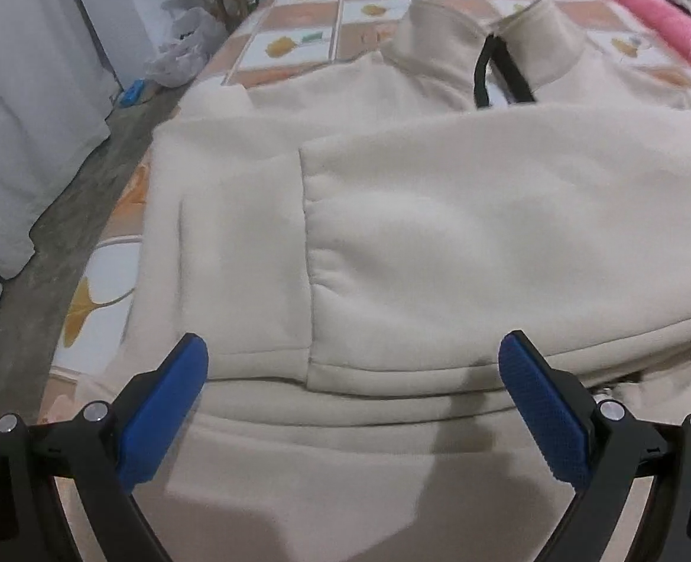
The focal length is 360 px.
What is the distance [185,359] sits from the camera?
0.334 feet

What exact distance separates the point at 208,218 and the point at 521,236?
0.164 meters

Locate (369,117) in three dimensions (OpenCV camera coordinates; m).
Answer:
(0.015, -0.101, 0.209)

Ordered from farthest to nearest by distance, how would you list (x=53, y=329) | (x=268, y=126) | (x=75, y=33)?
(x=75, y=33)
(x=53, y=329)
(x=268, y=126)

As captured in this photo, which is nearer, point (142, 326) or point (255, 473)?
point (255, 473)

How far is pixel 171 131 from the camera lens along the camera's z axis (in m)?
0.222

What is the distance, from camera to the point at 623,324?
121mm

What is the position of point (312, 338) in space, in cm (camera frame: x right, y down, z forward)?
(-1.3, 2.3, 14.6)

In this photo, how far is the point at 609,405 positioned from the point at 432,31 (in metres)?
0.267

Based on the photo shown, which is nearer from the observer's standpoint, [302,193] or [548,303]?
[548,303]

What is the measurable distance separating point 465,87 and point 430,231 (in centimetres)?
13.2

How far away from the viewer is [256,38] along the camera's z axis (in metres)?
0.349

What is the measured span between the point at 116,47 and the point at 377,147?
182.1cm

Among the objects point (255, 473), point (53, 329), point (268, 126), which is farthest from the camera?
point (53, 329)

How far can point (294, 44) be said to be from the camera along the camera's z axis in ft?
1.076

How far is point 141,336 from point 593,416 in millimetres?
194

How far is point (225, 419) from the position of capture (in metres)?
0.147

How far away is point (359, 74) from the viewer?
232 mm

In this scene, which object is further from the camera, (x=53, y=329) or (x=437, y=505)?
(x=53, y=329)

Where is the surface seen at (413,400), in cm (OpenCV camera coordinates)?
(2.6, 4.8, 13.7)

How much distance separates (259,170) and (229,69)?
20.5 cm

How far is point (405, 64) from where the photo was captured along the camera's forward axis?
0.766 ft

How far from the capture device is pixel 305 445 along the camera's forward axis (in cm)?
13.8
